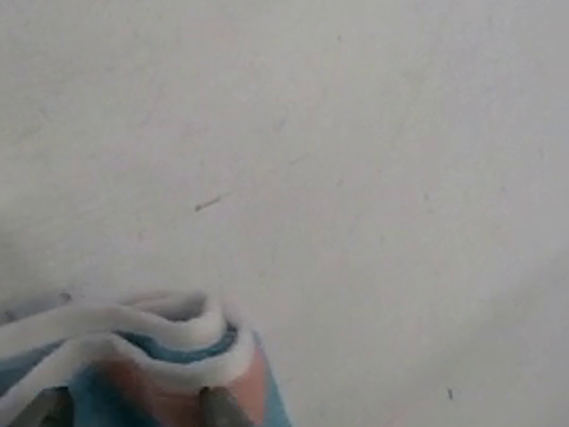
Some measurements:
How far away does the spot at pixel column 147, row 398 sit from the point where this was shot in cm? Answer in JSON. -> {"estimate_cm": 17.9}
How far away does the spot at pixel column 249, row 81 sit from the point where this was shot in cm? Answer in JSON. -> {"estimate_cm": 22.3}
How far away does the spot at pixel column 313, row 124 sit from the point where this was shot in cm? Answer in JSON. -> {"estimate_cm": 24.2}
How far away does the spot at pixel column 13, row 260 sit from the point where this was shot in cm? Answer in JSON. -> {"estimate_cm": 17.7}
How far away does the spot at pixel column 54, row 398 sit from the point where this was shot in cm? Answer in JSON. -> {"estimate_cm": 13.3}
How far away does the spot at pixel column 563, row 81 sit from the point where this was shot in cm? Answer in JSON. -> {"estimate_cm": 34.3}
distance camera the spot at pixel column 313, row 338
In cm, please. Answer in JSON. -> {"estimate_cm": 25.2}
